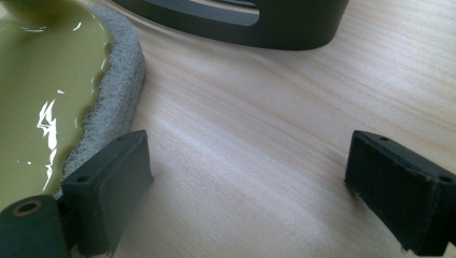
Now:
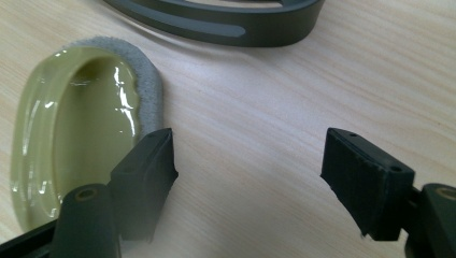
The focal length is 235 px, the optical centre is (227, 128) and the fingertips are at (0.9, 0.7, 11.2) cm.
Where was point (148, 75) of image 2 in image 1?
[129, 43]
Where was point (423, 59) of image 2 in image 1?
out of view
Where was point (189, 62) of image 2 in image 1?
[184, 55]
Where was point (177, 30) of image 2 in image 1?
[178, 18]
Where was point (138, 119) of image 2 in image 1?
[97, 88]
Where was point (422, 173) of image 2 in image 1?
out of view
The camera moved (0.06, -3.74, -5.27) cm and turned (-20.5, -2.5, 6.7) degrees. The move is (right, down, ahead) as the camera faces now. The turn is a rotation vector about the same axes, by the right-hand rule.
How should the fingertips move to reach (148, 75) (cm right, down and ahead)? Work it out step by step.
In image 1: (129, 43)
Lens distortion: small
With the camera's turn undone = (129, 43) rotated by (20.5, 2.5, -6.7) degrees = (105, -53)
Disparity in y = -53 − 75 = -128 px
Pixels from centre = -53 − 128 = -181 px
Depth = (focal length × move down − pixels from centre × move ahead) / disparity = (235 × (-3.74) − (-181) × (-5.27)) / (-128) = (-878.9 − 953.87) / (-128) = -1832.77 / (-128) = 14.3 cm
Right of the camera = (x − centre x) × depth / focal length = (148 − 227) × 14.3 / 235 = -4.8 cm
Down from the camera = (y − centre y) × depth / focal length = (75 − 128) × 14.3 / 235 = -3.2 cm
Offset = (right, down, depth) − fingertips = (-4.8, -3.2, 14.3) − (0.9, 0.7, 11.2) = (-5.7, -3.9, 3.1) cm
If I closed now, would that point be between the fingertips? no
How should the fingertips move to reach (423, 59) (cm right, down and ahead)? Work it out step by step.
In image 1: out of view, so can't triangulate
Depth ≈ 15.3 cm
Right of the camera ≈ 12.9 cm
Down from the camera ≈ -4.6 cm
Offset = (right, down, depth) − fingertips = (12.9, -4.6, 15.3) − (0.9, 0.7, 11.2) = (12.0, -5.3, 4.1) cm
If I closed now, would that point be between the fingertips? no
